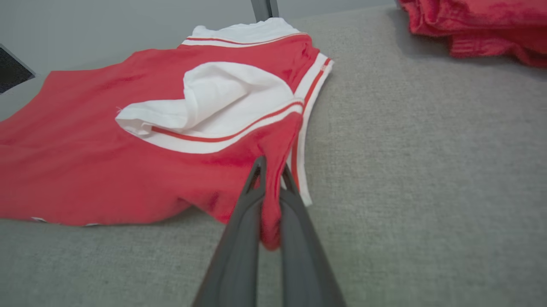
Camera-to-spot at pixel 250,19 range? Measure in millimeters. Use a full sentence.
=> The spot at pixel 250,19 has a depth from the camera of 570 millimetres.
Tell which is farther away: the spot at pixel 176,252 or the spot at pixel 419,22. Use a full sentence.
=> Comparing how far the spot at pixel 176,252 and the spot at pixel 419,22 are from the camera, the farther is the spot at pixel 419,22.
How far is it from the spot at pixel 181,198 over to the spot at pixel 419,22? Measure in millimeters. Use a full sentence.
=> The segment joining the spot at pixel 181,198 and the spot at pixel 419,22 has a length of 223 millimetres.
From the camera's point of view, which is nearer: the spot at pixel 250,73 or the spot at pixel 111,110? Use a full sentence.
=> Of the spot at pixel 250,73 and the spot at pixel 111,110, the shallower in depth is the spot at pixel 250,73.
